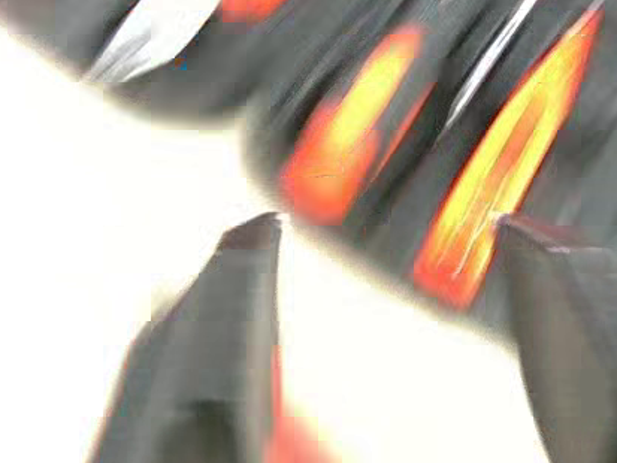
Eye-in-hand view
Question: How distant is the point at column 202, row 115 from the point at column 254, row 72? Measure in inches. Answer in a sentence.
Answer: The 3D distance between the point at column 254, row 72 and the point at column 202, row 115 comes to 0.8 in.

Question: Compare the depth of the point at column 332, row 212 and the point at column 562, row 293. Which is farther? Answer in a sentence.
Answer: Between the point at column 332, row 212 and the point at column 562, row 293, the object deeper in the scene is the point at column 332, row 212.

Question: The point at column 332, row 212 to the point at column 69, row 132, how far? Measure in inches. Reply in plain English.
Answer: Straight-line distance, the point at column 332, row 212 to the point at column 69, row 132: 3.1 in.

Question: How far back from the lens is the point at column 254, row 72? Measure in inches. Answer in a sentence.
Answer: The distance from the camera to the point at column 254, row 72 is 6.4 in.

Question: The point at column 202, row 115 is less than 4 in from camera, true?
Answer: no

